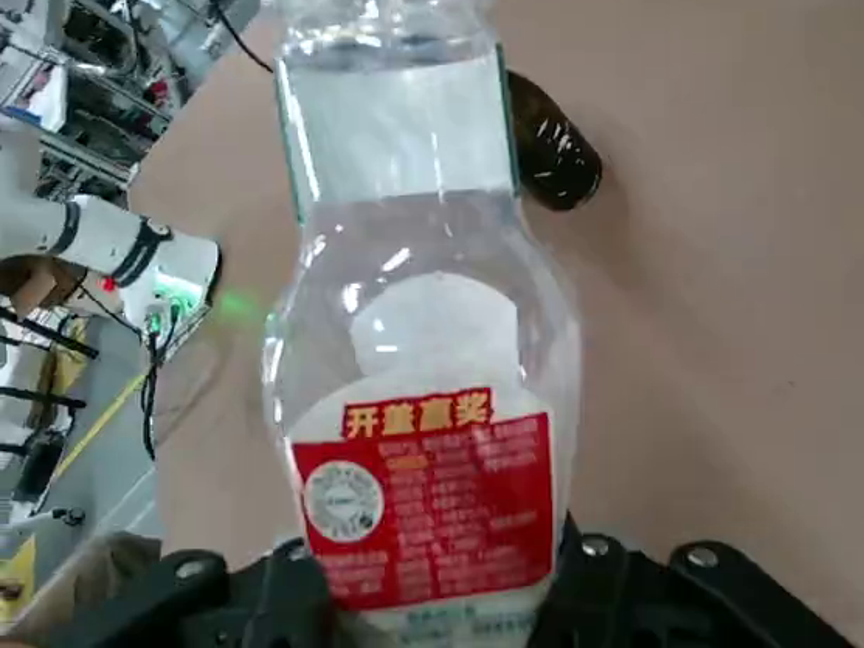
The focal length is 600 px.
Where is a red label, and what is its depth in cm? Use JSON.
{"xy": [425, 515], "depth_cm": 9.2}
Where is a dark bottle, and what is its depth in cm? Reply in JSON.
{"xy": [560, 163], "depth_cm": 61.9}
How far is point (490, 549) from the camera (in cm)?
9.4
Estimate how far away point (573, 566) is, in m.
0.10
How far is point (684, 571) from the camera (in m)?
0.10
